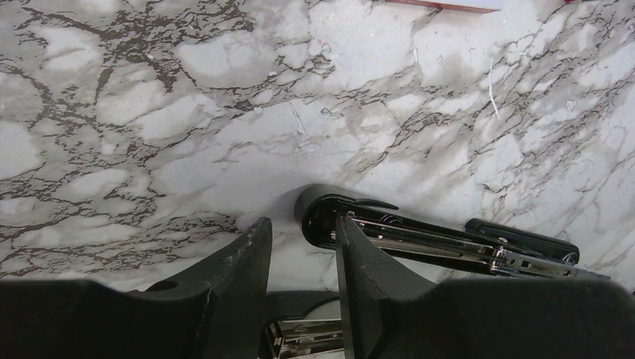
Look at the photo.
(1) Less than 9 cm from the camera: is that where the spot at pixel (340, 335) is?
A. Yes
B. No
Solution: B
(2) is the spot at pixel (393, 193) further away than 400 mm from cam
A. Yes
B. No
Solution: B
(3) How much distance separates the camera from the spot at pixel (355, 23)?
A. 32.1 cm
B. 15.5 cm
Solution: B
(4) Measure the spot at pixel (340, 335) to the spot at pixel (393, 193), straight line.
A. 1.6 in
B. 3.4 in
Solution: B
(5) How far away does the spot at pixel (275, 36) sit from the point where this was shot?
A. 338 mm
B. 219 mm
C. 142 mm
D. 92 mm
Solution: C
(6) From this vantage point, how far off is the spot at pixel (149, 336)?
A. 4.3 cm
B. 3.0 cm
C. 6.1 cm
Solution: A
